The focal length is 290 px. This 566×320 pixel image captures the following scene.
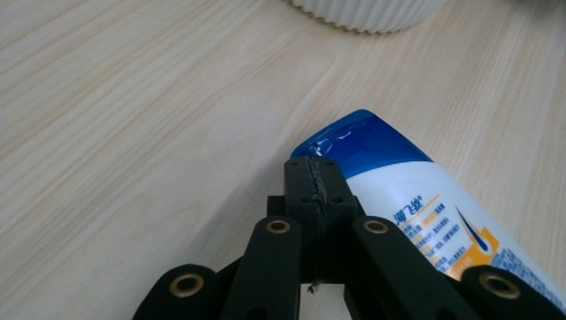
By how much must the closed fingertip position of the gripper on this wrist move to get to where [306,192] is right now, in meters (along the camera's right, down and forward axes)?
(-0.003, 0.002, -0.030)

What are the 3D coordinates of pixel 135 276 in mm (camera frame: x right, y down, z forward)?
(-59, 46, 114)

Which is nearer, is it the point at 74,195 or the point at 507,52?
the point at 74,195

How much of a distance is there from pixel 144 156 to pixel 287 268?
10.4cm

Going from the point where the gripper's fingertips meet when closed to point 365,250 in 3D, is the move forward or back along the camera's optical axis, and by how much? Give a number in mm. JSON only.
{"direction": "back", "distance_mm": 50}

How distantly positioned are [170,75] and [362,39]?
0.385ft

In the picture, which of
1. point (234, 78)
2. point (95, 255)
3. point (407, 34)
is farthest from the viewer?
point (407, 34)

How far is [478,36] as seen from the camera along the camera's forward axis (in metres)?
0.195

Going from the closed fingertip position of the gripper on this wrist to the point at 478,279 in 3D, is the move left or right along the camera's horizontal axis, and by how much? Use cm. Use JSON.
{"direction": "right", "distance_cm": 2.9}

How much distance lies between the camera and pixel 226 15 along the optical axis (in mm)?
176

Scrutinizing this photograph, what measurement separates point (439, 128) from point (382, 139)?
0.221ft

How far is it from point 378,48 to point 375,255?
15.4cm

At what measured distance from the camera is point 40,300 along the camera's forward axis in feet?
0.353

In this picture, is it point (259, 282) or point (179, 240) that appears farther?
point (179, 240)

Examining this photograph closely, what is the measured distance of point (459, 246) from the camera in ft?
0.364

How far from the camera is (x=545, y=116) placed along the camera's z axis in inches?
6.80

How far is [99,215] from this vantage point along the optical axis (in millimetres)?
122

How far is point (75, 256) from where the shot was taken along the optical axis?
11.5 centimetres

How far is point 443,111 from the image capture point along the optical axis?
16.6 centimetres

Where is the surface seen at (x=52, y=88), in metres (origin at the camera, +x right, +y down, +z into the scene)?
(-0.115, -0.036, 0.143)

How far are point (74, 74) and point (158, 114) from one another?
0.050 m

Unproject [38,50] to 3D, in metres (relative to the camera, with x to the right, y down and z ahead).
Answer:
(-0.129, -0.058, 0.151)

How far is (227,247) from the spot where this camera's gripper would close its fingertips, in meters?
0.045

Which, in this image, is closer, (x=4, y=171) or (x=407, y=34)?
(x=4, y=171)

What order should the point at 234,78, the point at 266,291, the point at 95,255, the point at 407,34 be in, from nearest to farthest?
the point at 266,291 → the point at 95,255 → the point at 234,78 → the point at 407,34

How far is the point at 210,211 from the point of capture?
12.8cm

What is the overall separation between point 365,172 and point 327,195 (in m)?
0.027
